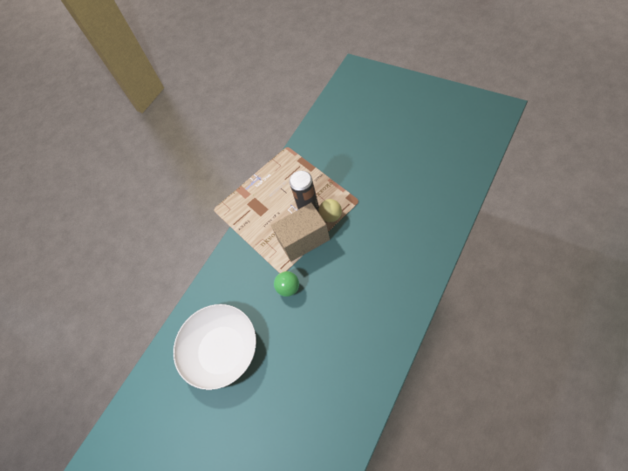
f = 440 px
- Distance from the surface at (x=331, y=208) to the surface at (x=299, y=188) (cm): 10
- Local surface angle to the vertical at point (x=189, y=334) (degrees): 41
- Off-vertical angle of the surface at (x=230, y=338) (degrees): 90
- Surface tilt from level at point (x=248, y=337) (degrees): 43
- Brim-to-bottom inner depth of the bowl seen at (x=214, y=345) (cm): 5
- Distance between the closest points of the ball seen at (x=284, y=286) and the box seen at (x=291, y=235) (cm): 4
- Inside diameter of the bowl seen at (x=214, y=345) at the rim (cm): 18
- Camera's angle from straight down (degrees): 29
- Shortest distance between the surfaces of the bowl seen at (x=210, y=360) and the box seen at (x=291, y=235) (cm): 16
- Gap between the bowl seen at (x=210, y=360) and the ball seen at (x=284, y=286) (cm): 9
